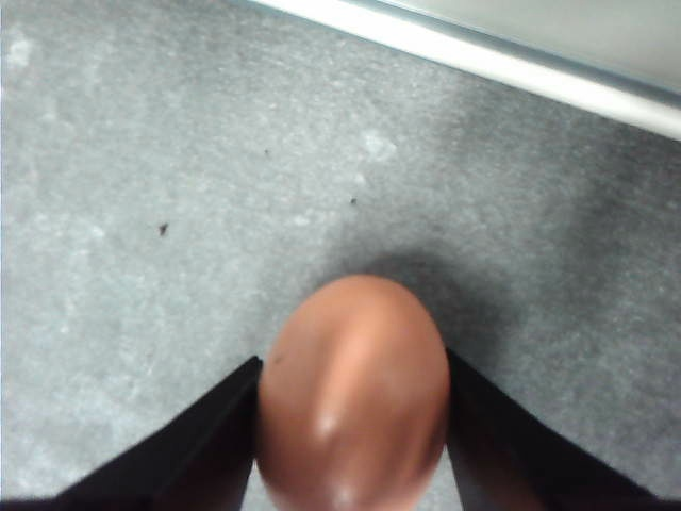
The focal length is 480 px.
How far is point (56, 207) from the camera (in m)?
0.15
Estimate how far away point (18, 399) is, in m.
0.15
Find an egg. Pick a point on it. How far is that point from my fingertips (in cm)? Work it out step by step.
Where the fingertips would meet: at (352, 369), depth ≈ 12.3 cm
Egg: at (353, 385), depth ≈ 8.8 cm
Ahead = object depth - fingertip depth = 8.8 - 12.3 = -3.5 cm
Right of the fingertips ≈ 0.0 cm
Down from the fingertips ≈ -0.5 cm
Total distance = √(ahead² + right² + down²) = √((-3.5)² + 0.0² + (-0.5)²) = 3.5 cm
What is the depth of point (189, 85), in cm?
14.4
